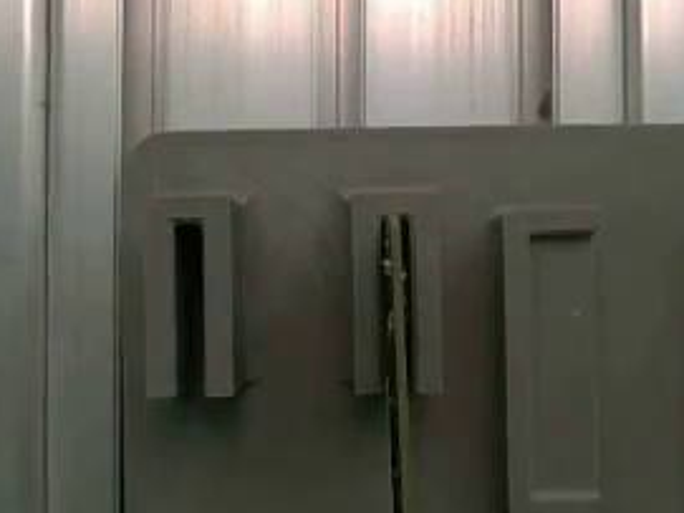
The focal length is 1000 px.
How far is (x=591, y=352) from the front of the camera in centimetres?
18.9

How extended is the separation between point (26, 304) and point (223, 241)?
53 mm

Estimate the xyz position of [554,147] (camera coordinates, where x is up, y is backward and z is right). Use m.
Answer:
(0.021, -0.197, 0.042)

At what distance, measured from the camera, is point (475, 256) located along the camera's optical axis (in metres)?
0.195

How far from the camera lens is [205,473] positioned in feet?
0.646

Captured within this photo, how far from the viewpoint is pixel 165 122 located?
0.671 ft

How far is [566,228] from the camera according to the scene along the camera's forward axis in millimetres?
187

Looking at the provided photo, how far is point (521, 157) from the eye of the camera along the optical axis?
7.75 inches

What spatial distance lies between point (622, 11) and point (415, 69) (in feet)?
0.148

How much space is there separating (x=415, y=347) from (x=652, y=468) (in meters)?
0.056

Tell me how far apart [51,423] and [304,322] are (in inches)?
2.19

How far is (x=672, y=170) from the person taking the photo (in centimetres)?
19.8

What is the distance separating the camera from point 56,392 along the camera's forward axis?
0.665 ft

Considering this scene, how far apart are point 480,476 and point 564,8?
0.097 m

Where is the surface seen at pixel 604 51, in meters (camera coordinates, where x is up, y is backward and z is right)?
(0.042, -0.206, 0.054)

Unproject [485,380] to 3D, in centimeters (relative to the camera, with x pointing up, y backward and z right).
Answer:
(-2.4, -19.5, 2.8)

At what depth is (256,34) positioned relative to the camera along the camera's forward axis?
8.08 inches

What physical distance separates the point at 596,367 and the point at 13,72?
130 mm
